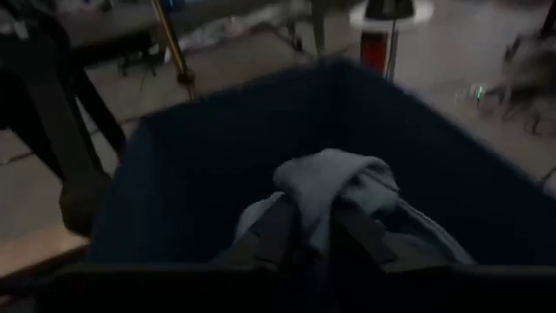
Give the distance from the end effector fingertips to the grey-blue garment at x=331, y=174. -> about 1.7 centimeters
